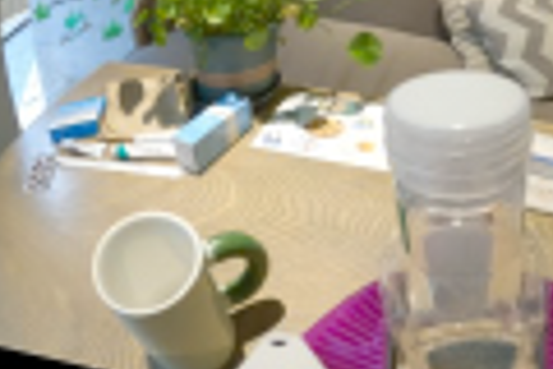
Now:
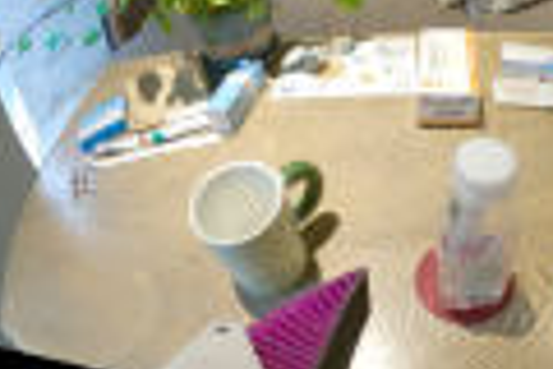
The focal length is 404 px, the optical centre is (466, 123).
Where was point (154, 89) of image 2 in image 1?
[134, 100]
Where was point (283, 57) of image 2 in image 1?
[279, 102]
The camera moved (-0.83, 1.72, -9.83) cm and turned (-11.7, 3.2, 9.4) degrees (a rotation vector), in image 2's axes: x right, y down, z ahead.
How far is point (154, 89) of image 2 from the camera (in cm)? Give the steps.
In image 1: (134, 100)
Lens distortion: too large to triangulate
Depth ≈ 47.9 cm
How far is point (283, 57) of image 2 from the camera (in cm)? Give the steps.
In image 1: (279, 102)
Lens distortion: too large to triangulate
Depth ≈ 60.2 cm
